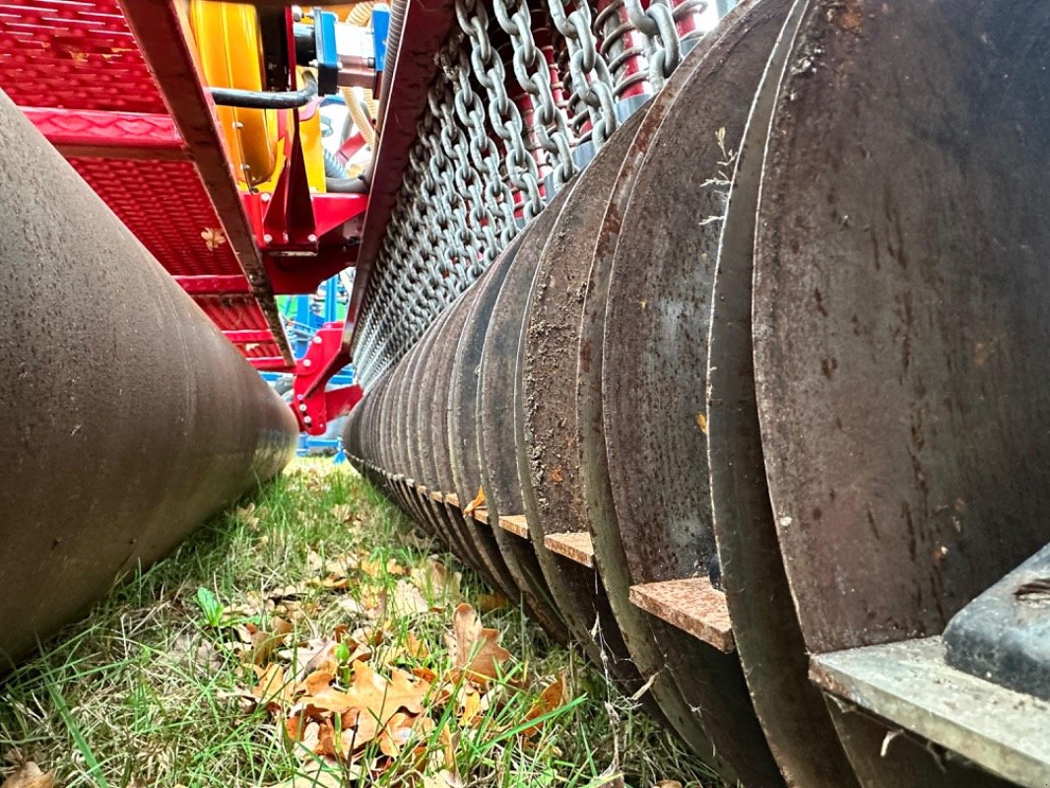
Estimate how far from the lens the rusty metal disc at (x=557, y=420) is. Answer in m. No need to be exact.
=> 0.83 meters
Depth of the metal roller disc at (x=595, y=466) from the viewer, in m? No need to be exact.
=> 0.73 meters
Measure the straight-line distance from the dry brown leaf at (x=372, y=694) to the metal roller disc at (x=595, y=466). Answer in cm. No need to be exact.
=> 37 centimeters
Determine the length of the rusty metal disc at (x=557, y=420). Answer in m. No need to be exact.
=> 0.45 meters
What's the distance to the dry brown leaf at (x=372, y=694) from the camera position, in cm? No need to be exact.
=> 95 centimeters
